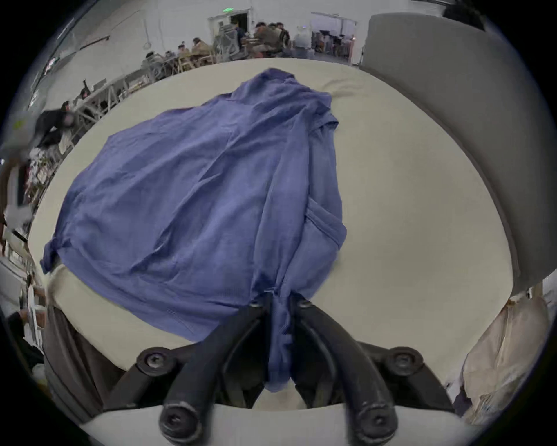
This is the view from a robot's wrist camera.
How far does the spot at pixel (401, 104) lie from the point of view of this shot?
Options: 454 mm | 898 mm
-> 454 mm
